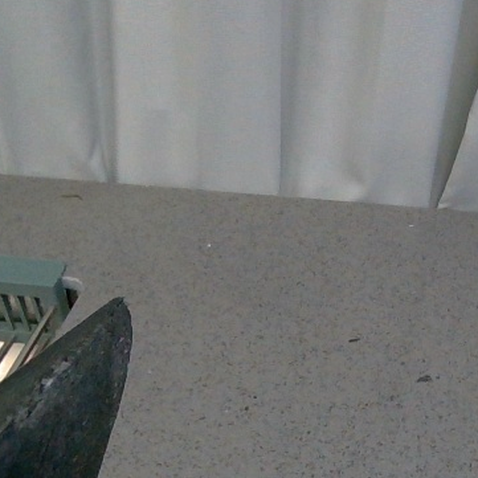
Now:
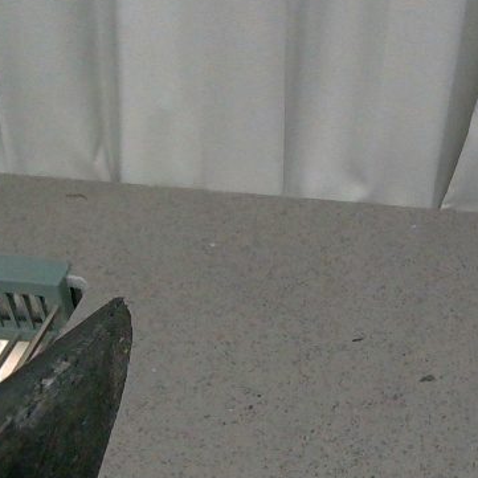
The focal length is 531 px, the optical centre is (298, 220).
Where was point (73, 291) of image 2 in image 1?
[68, 293]
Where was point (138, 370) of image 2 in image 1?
[133, 371]
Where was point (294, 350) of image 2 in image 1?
[290, 350]
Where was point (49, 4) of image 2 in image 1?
[44, 4]
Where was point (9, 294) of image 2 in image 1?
[5, 295]
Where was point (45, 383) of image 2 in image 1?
on the gripper
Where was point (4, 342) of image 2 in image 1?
[0, 343]
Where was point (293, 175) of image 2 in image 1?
[289, 175]
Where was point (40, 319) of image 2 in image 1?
[35, 321]
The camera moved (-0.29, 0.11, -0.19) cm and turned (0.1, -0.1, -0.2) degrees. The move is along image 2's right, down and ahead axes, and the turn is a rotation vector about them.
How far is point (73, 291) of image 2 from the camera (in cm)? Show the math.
Match in image 1: (68, 293)
Lens distortion: small
Without the rotation = (68, 293) rotated by (-0.1, 0.1, 0.2) degrees = (69, 293)
Shift in x = 69 − 73 = -4 px, too small to triangulate
Depth ≈ 53.0 cm
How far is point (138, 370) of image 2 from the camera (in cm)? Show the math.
Match in image 1: (133, 371)
Lens distortion: small
Without the rotation = (133, 371) rotated by (-0.1, 0.1, 0.2) degrees = (133, 371)
Shift in x = 133 − 138 = -5 px, too small to triangulate
Depth ≈ 43.0 cm
